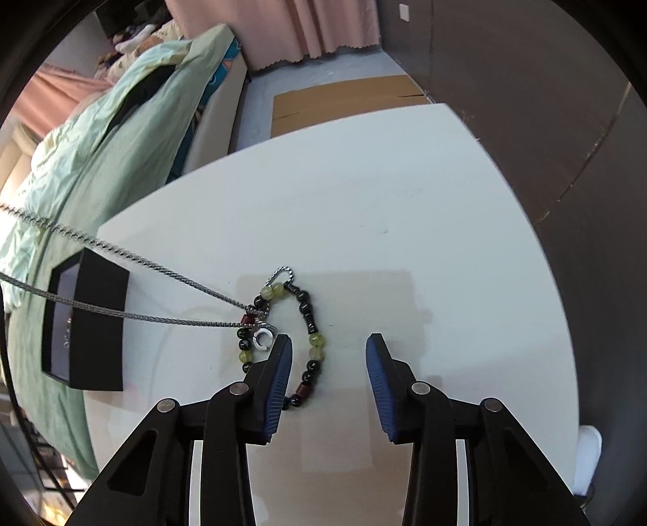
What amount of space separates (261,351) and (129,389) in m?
0.14

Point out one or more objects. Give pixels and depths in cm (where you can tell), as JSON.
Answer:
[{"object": "open black jewelry box", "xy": [97, 324]}, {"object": "white table", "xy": [364, 194], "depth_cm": 16.0}, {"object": "small white ring", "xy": [263, 338]}, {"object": "pale green cover", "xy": [101, 134]}]

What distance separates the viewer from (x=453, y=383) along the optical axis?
0.369ft

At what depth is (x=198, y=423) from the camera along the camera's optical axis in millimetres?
64

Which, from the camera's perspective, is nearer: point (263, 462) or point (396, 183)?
point (263, 462)

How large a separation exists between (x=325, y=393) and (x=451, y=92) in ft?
3.16

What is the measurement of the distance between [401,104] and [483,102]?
0.41m

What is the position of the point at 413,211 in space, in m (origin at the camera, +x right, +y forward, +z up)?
(0.056, 0.149, 0.043)

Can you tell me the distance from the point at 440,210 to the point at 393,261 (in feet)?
0.16

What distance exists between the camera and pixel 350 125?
0.19 metres

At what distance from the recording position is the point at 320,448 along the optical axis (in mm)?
115

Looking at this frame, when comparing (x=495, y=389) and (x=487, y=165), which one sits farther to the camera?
(x=487, y=165)

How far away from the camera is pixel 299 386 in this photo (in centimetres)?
12.7

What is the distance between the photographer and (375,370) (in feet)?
0.31

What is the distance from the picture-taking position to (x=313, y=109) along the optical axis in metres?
0.87

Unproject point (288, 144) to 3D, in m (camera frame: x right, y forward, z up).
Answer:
(-0.033, 0.192, 0.116)

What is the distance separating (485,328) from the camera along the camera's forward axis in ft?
0.38

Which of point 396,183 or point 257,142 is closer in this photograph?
point 396,183
